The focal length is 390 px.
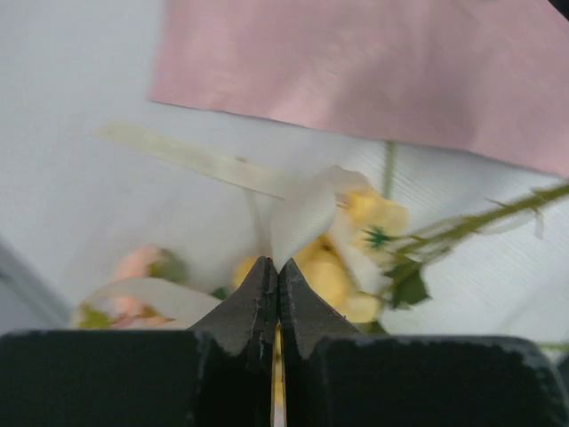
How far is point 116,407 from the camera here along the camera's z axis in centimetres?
2.9

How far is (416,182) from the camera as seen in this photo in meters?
0.373

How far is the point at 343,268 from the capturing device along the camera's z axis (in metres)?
0.265

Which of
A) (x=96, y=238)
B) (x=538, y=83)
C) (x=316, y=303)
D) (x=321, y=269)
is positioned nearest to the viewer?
(x=316, y=303)

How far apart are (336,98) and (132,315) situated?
0.929ft

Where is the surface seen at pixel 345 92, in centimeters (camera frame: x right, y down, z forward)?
(5.9, -11.7, 37.6)

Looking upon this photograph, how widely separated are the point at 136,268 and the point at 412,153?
0.289 m

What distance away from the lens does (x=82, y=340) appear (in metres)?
0.032

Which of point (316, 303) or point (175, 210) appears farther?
point (175, 210)

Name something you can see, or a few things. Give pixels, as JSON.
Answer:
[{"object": "cream ribbon", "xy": [304, 209]}]

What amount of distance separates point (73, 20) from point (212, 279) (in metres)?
0.323

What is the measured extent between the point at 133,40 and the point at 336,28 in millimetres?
215

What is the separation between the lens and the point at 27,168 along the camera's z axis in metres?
0.436

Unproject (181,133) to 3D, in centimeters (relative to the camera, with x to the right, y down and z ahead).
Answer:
(-10.9, -8.3, 40.6)

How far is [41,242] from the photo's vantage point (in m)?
0.437

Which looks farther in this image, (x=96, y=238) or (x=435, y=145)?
(x=96, y=238)

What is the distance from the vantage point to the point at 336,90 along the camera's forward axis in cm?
37.7

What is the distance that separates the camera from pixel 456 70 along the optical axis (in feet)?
1.180
